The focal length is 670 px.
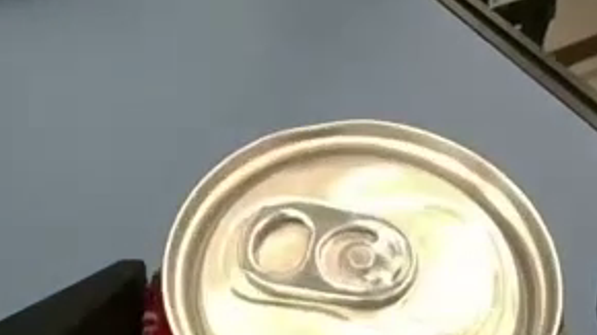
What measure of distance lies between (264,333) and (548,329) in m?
0.038

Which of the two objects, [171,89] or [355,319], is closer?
[355,319]

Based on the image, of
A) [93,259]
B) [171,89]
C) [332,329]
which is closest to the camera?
[332,329]

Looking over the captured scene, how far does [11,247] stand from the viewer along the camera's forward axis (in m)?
0.275

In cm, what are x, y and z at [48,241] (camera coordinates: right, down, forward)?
(-10.4, 3.1, 27.9)

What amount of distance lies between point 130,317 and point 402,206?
44 mm

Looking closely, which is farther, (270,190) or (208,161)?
(208,161)

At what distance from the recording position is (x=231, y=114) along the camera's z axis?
0.336m

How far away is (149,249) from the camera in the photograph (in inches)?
10.88

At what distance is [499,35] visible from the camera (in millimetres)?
379

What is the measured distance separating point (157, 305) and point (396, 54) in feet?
0.967

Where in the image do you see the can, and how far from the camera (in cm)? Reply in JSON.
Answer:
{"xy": [359, 272], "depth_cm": 9.4}

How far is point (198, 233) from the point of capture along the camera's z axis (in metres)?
0.097

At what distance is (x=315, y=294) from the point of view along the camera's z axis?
0.299 ft

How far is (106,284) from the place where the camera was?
94 mm

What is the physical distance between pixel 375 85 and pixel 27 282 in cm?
19.5

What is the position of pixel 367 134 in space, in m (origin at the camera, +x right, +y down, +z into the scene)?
(0.011, -0.005, 0.110)

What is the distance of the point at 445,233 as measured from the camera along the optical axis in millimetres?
100
